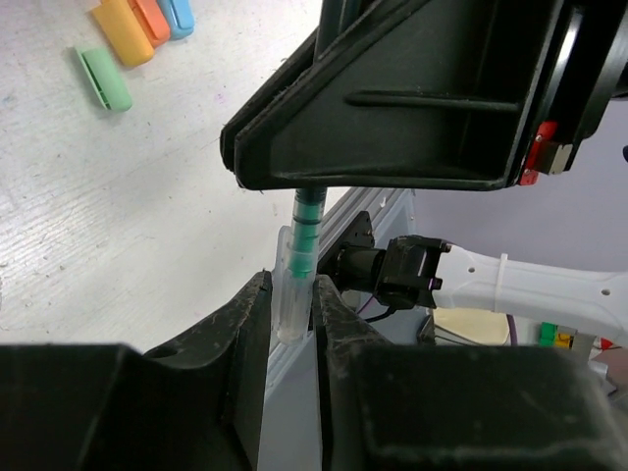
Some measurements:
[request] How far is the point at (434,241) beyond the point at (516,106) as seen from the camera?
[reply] approx. 13.8 inches
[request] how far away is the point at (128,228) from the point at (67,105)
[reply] approx. 3.6 inches
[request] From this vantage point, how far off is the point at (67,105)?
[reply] approx. 9.6 inches
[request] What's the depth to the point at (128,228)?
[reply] approx. 11.3 inches
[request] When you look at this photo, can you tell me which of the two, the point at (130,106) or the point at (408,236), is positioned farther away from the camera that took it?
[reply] the point at (408,236)
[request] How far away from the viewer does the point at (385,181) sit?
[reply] approx. 4.4 inches
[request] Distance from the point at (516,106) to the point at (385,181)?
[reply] approx. 1.6 inches
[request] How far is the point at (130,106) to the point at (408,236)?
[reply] approx. 13.4 inches
